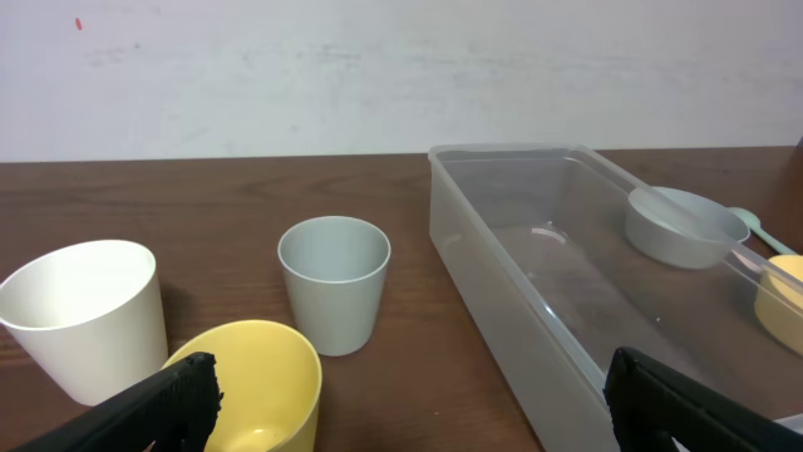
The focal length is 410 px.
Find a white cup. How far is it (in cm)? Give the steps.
Pixel: (333, 246)
Edge pixels: (326, 218), (358, 348)
Apparent size = √((358 − 326)² + (348 − 218)²) = 134 px
Actual size ≈ 10.2 cm
Depth = focal length × actual size ÷ apparent size = 410 × 10.2 ÷ 134 = 31.2 cm
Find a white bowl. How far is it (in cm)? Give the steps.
Pixel: (686, 240)
Edge pixels: (628, 211), (731, 245)
Apparent size = √((731 − 628)² + (245 − 211)²) = 108 px
Actual size ≈ 8.9 cm
Depth = focal length × actual size ÷ apparent size = 410 × 8.9 ÷ 108 = 33.8 cm
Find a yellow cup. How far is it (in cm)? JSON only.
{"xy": [266, 357], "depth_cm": 22.7}
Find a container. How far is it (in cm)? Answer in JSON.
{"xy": [570, 296], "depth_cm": 38.2}
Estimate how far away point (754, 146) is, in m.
0.79
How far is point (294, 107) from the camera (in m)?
0.55
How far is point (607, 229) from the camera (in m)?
0.40
